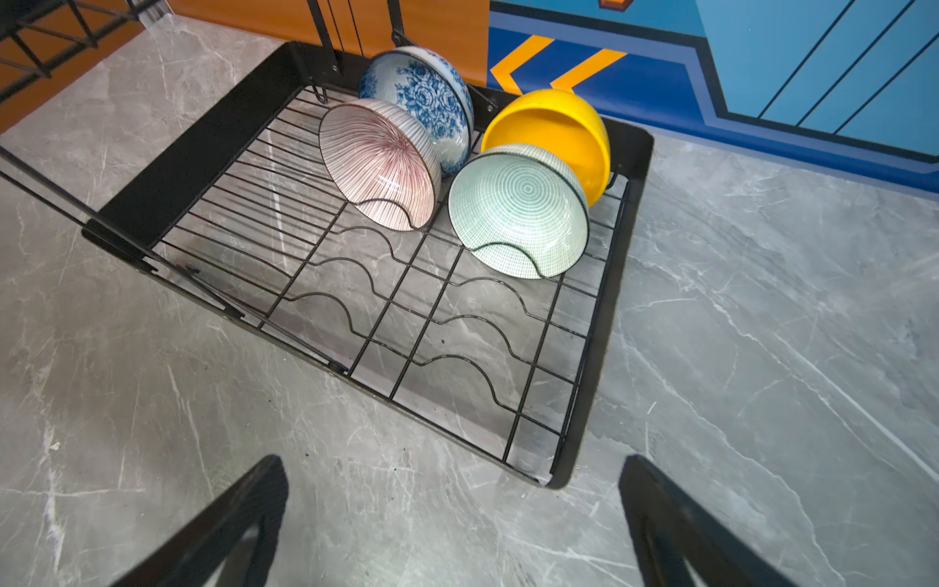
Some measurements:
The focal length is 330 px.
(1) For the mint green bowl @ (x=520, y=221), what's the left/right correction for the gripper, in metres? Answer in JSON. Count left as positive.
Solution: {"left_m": -0.059}
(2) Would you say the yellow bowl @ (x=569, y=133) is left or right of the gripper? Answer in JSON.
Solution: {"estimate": "right"}
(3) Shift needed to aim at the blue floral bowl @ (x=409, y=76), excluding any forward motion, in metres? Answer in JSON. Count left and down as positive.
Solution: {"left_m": 0.044, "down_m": -0.112}
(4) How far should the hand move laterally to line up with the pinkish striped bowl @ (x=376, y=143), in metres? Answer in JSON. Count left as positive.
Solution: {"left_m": 0.074}
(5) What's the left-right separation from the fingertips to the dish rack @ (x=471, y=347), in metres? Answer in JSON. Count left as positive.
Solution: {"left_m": -0.014}
